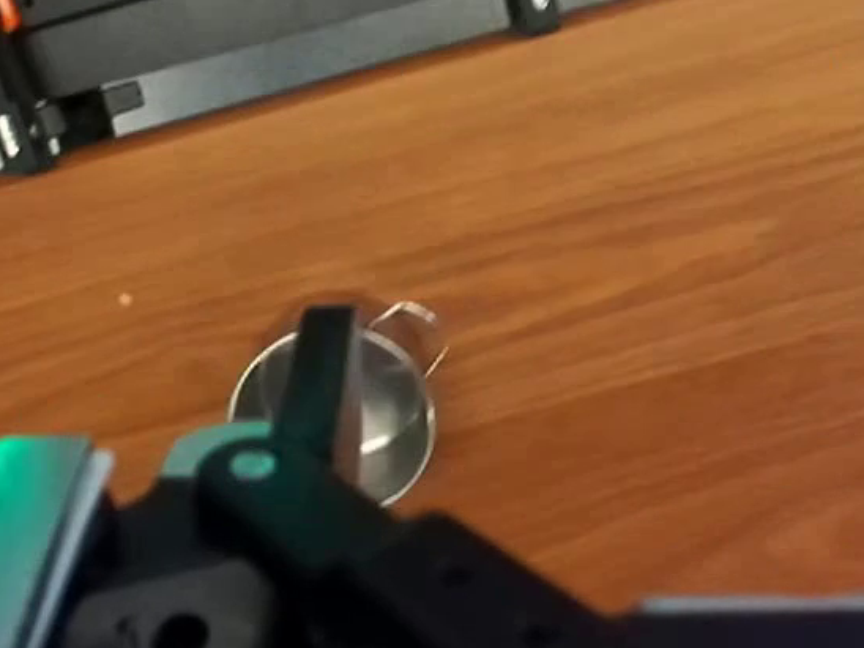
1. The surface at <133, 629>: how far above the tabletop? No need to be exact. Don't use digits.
Forty-seven centimetres
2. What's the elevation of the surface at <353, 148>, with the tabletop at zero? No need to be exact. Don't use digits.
Zero centimetres
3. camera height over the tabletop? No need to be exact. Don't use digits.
Fifty-seven centimetres
